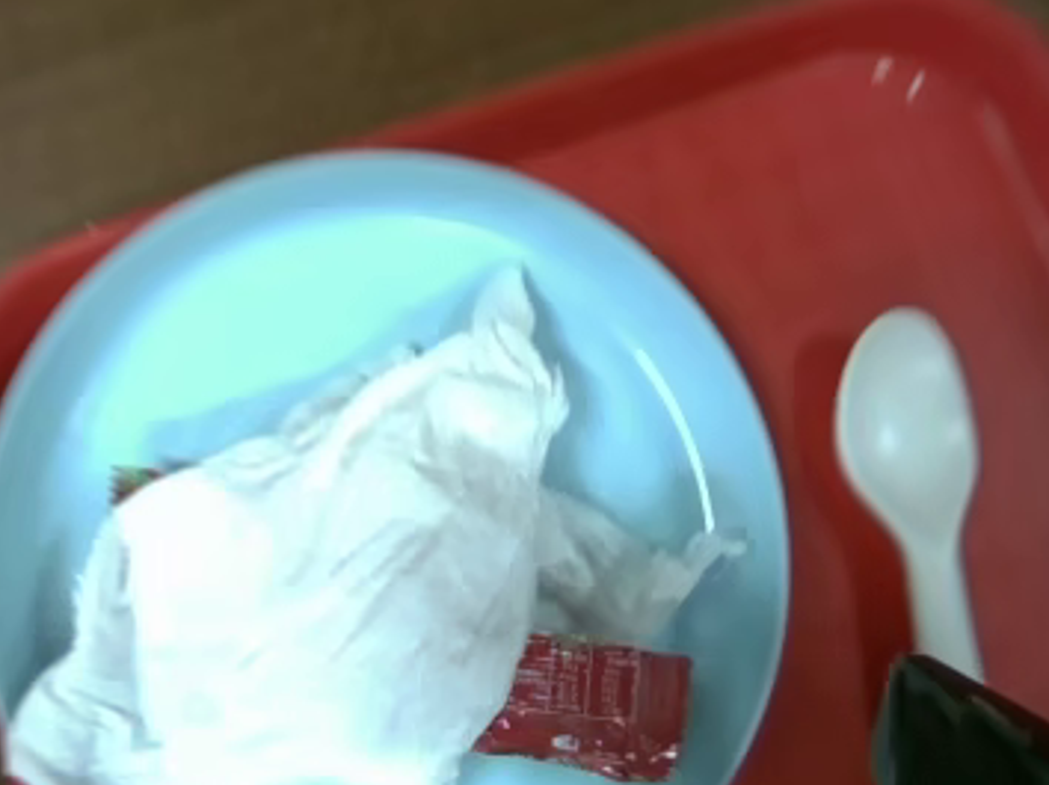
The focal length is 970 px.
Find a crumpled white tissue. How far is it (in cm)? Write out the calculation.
Pixel: (300, 599)
Edges: (208, 453), (460, 764)
Apparent size = sqrt((460 - 208)^2 + (764 - 453)^2) = 400 px
Real size: about 9.0 cm
Depth = focal length * real size / apparent size = 970 * 9.0 / 400 = 21.8 cm
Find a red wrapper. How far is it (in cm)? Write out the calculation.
Pixel: (594, 709)
Edges: (510, 690), (684, 725)
Apparent size = sqrt((684 - 510)^2 + (725 - 690)^2) = 177 px
Real size: about 3.6 cm
Depth = focal length * real size / apparent size = 970 * 3.6 / 177 = 19.7 cm
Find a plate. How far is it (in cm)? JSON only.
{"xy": [357, 303], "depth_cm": 23.7}
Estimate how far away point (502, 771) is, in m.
0.226
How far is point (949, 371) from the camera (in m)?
0.231
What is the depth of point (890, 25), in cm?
24.5
